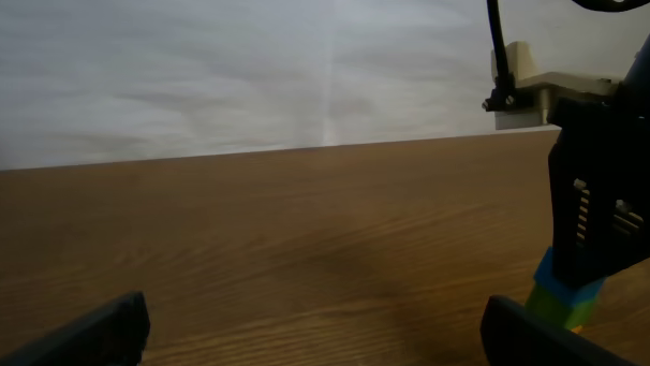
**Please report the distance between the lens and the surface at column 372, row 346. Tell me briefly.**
I'd estimate 29.9 centimetres.

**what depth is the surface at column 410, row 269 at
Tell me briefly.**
Close to 39.0 centimetres.

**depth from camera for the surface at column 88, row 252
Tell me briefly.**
Roughly 37.1 centimetres from the viewpoint.

